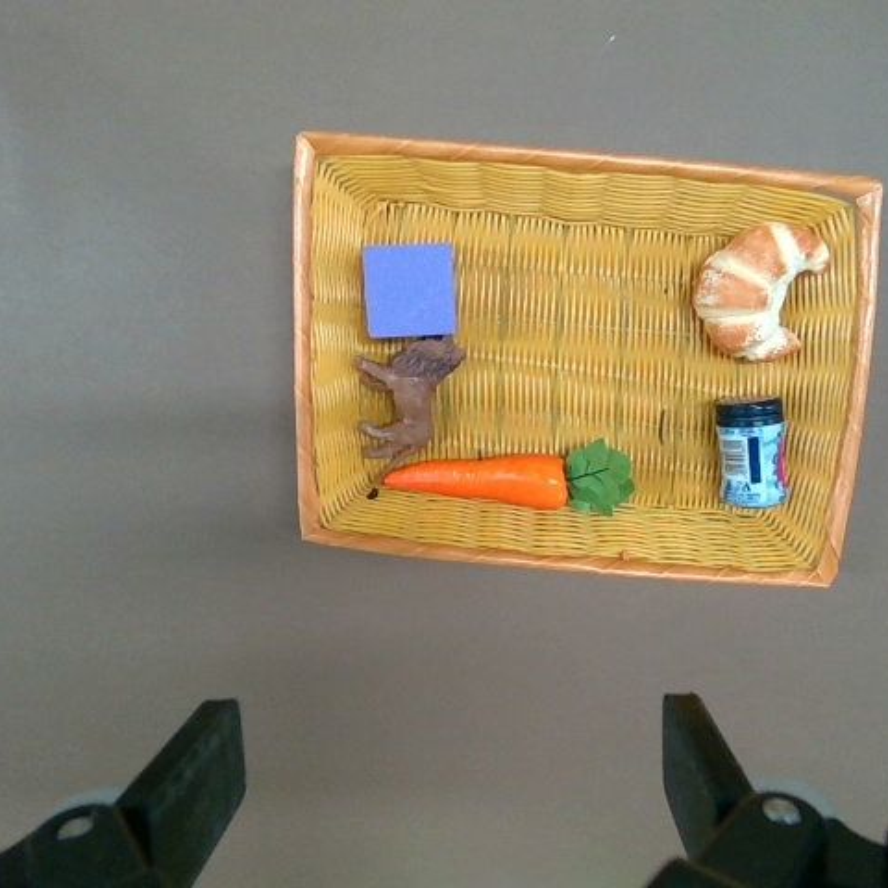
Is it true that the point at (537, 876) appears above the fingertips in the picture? no
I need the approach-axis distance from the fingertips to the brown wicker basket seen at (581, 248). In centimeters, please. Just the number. 39
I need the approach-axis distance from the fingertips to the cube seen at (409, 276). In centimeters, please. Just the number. 34
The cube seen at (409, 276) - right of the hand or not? no
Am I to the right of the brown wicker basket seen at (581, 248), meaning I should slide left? no
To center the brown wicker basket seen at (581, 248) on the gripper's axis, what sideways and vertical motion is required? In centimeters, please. right: 7 / up: 16
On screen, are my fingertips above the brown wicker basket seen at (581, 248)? no
